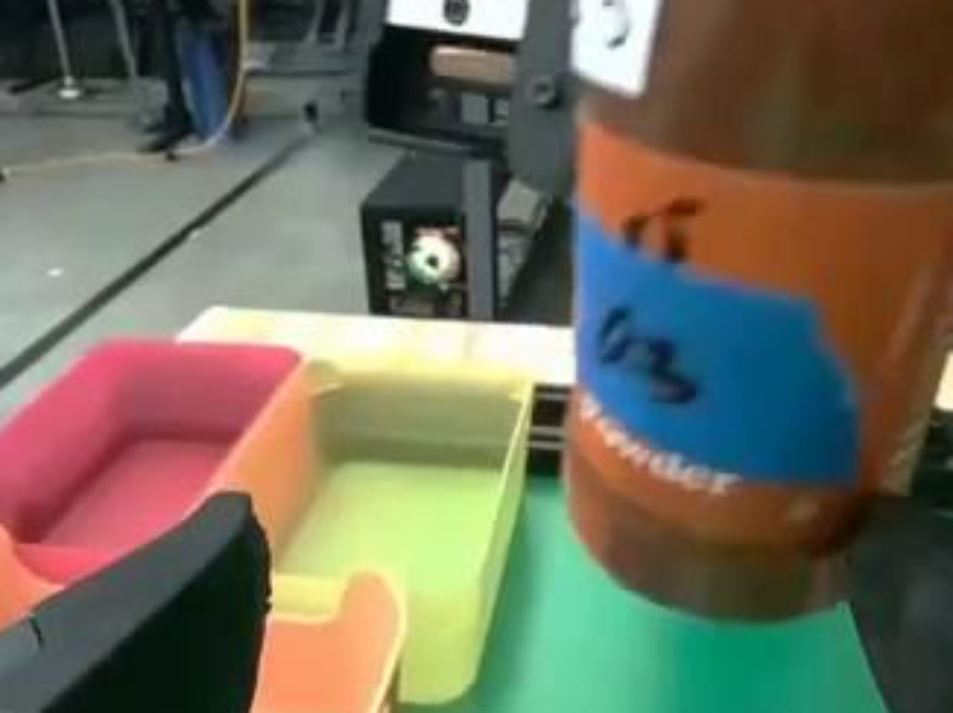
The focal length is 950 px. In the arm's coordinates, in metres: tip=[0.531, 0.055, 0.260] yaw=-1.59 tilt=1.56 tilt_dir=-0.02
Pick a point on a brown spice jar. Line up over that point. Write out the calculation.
Brown spice jar: pixel (811, 281)
Where the gripper would land: (558, 541)
Gap right in the picture ~ 0.023 m
Gap up in the picture ~ -0.010 m (measured in the arm's xy plane; from this camera angle, the point appears above the landing spot)
Picture right, in the arm's axes = (cos(yaw), sin(yaw)) = (cos(-1.59), sin(-1.59)) = (-0.019, -1.000)
Picture up, in the arm's axes = (-sin(yaw), cos(yaw)) = (1.000, -0.019)
Move = gap right * picture right + gap up * picture up = 0.023 * (-0.019, -1.000) + (-0.010) * (1.000, -0.019) = (-0.010, -0.023) m
Goal = tip + move = (0.531, 0.055) + (-0.010, -0.023) = (0.521, 0.032) m
Distance to move = sqrt((-0.010)**2 + (-0.023)**2) = 0.025 m
Lined up before the move (within 0.02 m)? 0.025 >= 0.02, so no
